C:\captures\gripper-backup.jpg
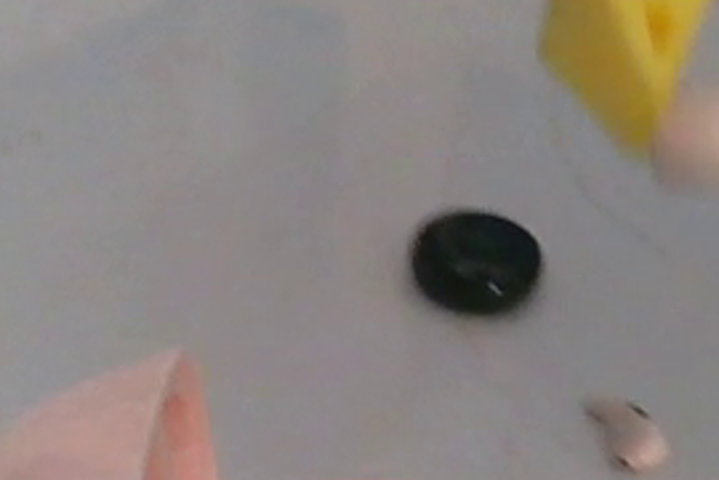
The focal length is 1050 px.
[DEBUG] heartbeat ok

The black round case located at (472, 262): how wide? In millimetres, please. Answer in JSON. {"estimate_mm": 48}
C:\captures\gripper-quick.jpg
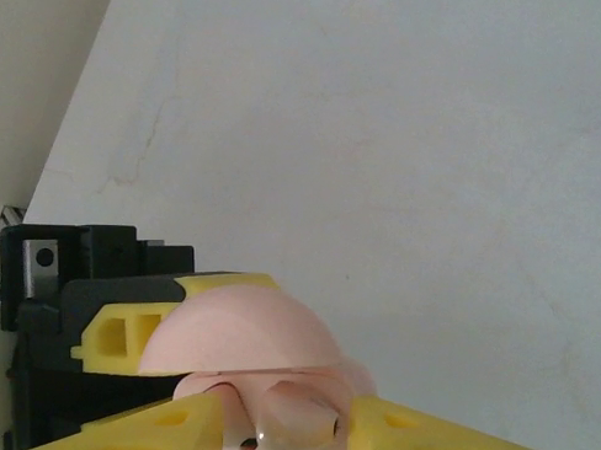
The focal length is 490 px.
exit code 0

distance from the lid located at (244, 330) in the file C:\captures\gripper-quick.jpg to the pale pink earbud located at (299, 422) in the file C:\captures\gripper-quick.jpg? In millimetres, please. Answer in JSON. {"estimate_mm": 20}
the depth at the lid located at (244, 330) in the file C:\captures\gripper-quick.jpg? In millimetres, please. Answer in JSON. {"estimate_mm": 96}
